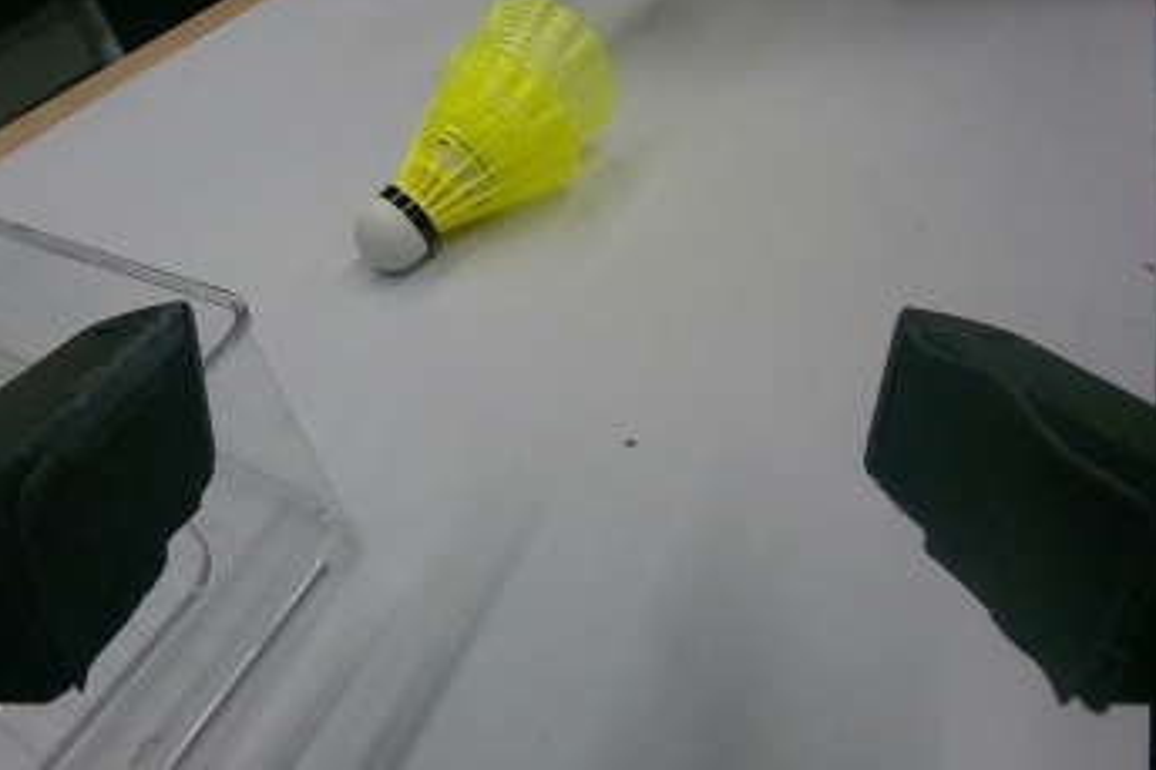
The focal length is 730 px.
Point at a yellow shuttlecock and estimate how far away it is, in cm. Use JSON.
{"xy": [522, 102], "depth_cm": 25.7}
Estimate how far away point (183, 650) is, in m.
0.18
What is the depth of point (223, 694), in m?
0.17
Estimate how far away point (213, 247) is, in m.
0.30
